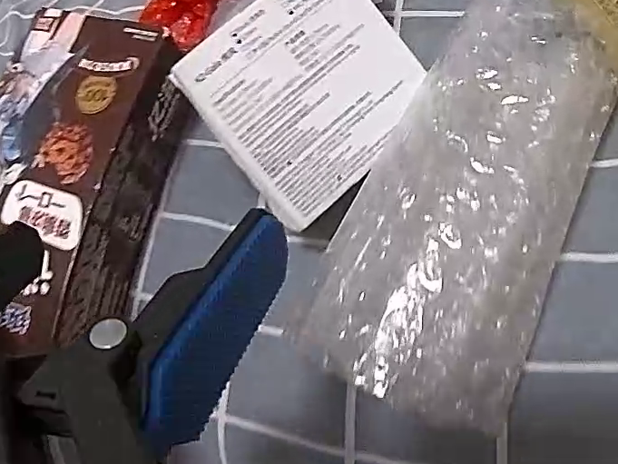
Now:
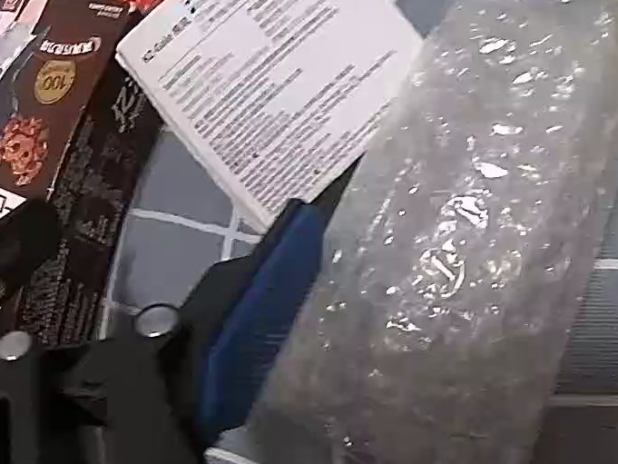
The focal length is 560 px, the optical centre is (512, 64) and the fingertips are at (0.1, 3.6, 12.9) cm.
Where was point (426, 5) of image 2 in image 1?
[428, 43]
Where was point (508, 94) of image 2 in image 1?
[496, 113]
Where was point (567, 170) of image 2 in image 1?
[540, 179]
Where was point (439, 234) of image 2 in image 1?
[437, 224]
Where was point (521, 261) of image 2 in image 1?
[500, 253]
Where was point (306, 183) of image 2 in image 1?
[330, 187]
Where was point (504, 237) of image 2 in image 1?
[486, 232]
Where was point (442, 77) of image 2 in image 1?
[441, 99]
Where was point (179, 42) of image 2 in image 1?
[227, 67]
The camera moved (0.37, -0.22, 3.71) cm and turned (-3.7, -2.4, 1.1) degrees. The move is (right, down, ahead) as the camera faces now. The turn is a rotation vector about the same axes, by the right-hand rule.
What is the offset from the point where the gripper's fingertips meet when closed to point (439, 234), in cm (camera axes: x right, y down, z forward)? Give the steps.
Match in image 1: (437, 224)
Lens distortion: small
Without the rotation = (437, 224) rotated by (3.7, 2.4, -1.1) degrees = (464, 186)
Disparity in y = 186 - 234 = -48 px
Pixels from centre = 186 - 64 = 122 px
Depth = (focal length × move down - pixels from centre × move ahead) / disparity = (560 × (-0.22) - 122 × 3.71) / (-48) = (-123.2 - 452.62) / (-48) = -575.82 / (-48) = 12.0 cm
Right of the camera ≈ -1.6 cm
Down from the camera ≈ 3.8 cm
Offset = (right, down, depth) - fingertips = (-1.6, 3.8, 12.0) - (0.1, 3.6, 12.9) = (-1.7, 0.2, -0.9) cm
If I closed now, would that point be between the fingertips? yes
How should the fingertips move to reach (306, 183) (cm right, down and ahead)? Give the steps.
Match in image 1: (330, 187)
Lens distortion: noticeable, but triangulation still works here
Without the rotation = (330, 187) rotated by (3.7, 2.4, -1.1) degrees = (360, 151)
Disparity in x = 360 - 306 = 54 px
Pixels from centre = 360 - 512 = -152 px
Depth = (focal length × move right - pixels from centre × move ahead) / disparity = (560 × 0.37 - (-152) × 3.71) / 54 = (207.2 - (-563.92)) / 54 = 771.12 / 54 = 14.3 cm
Right of the camera ≈ -5.6 cm
Down from the camera ≈ 3.2 cm
Offset = (right, down, depth) - fingertips = (-5.6, 3.2, 14.3) - (0.1, 3.6, 12.9) = (-5.7, -0.4, 1.4) cm
If I closed now, would that point be between the fingertips? no
